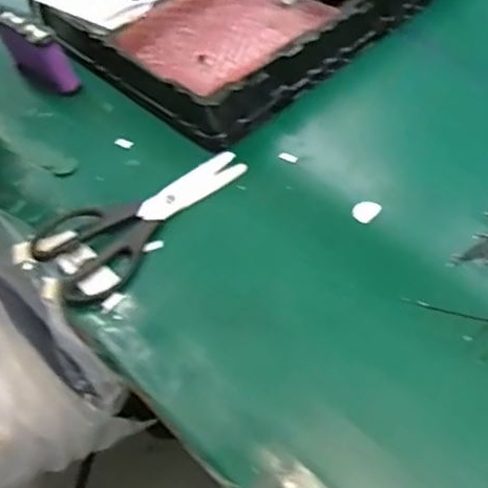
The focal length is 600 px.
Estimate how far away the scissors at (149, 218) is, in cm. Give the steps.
Edges: (59, 295), (244, 163)
Real size across the line of sight ≈ 19.9 cm
Size in pixels = √((244 - 59)² + (295 - 163)²) = 227 px
Depth = focal length · real size / size in pixels = 600 · 19.9 / 227 = 52.6 cm
